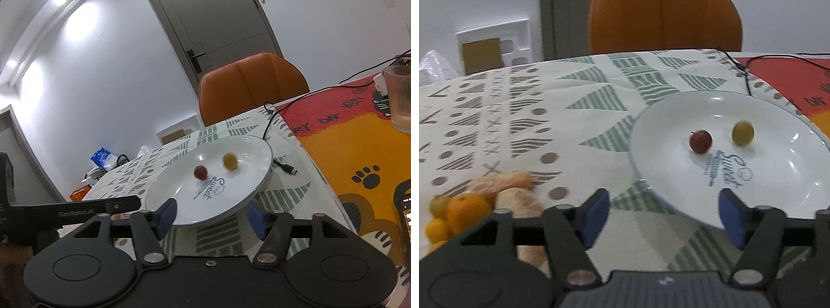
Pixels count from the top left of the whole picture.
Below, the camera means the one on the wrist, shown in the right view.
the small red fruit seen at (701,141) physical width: 0.024 m
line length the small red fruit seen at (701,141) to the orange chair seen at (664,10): 0.599 m
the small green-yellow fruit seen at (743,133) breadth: 0.026 m
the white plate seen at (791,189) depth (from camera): 0.257 m
